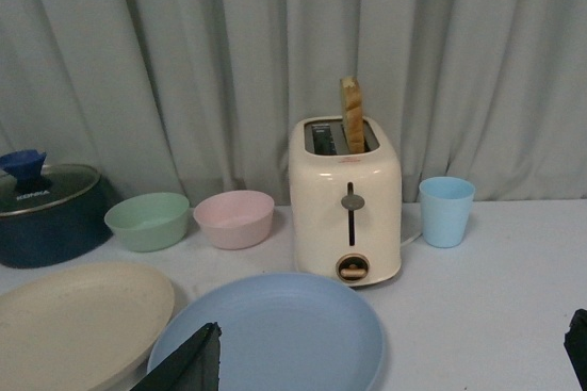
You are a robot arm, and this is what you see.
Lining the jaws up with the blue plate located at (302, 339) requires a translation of 2.0in left and 10.1in down.
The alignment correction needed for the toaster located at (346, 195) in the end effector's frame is 0.1in left and 5.0in down.
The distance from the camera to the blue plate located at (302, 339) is 17.7in.
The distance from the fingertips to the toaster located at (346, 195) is 14.1in.
